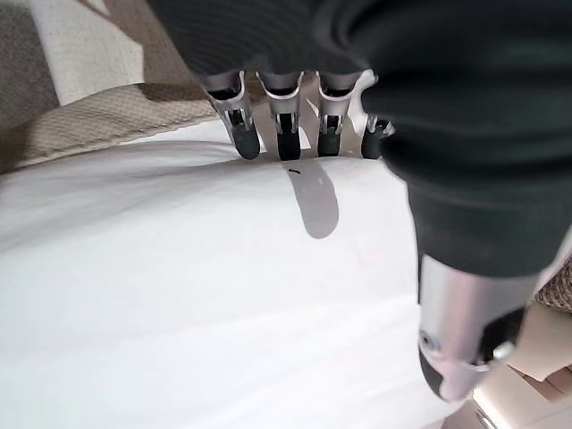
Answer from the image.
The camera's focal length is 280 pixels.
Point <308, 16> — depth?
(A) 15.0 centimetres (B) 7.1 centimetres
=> (B)
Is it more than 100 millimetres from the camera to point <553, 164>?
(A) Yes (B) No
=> (B)
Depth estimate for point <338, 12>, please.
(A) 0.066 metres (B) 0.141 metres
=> (A)
